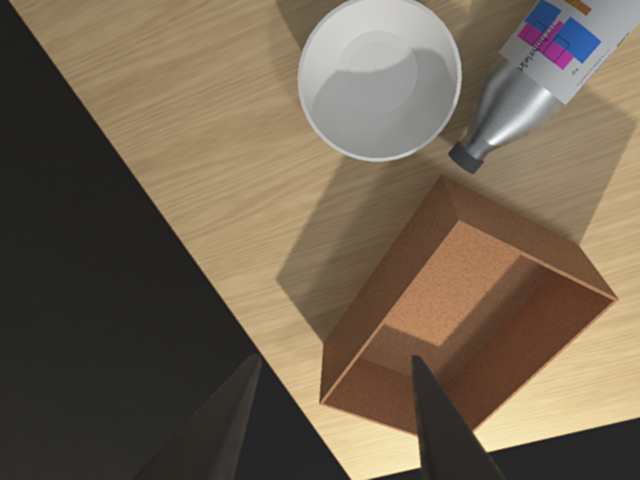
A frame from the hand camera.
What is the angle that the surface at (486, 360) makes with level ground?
90 deg
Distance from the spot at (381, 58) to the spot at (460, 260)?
23 cm
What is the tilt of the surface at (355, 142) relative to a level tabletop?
62 deg
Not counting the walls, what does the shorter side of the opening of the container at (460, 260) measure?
18 cm
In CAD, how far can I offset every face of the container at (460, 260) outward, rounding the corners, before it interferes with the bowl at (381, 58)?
5 cm
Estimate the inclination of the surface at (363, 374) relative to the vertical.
0 deg
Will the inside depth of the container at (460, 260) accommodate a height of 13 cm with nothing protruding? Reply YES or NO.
NO
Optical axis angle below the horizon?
57 deg
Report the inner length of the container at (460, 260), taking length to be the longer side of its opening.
26 cm
